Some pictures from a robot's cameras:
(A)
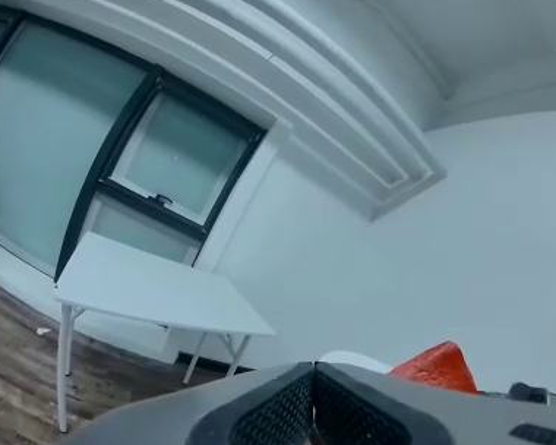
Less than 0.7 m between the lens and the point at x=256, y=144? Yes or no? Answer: No
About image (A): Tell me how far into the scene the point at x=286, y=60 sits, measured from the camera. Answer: Roughly 1.131 m
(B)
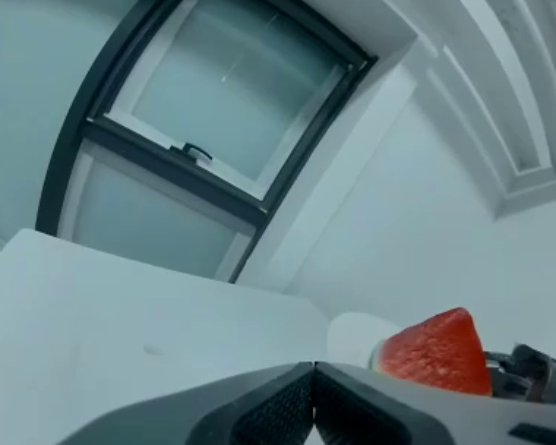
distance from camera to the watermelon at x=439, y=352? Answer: Roughly 0.103 m
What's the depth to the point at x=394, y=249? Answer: Roughly 0.826 m
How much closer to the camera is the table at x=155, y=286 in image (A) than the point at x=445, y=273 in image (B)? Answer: 0.140 m
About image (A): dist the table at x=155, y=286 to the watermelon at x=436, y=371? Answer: Roughly 0.913 m
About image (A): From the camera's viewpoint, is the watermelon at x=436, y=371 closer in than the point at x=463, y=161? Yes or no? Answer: Yes
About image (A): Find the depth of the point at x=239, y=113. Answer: Roughly 1.586 m
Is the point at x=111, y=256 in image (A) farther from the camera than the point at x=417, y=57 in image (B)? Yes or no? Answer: Yes
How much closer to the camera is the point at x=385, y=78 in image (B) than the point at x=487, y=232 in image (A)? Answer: 0.192 m
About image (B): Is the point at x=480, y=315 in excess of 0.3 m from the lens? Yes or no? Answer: Yes
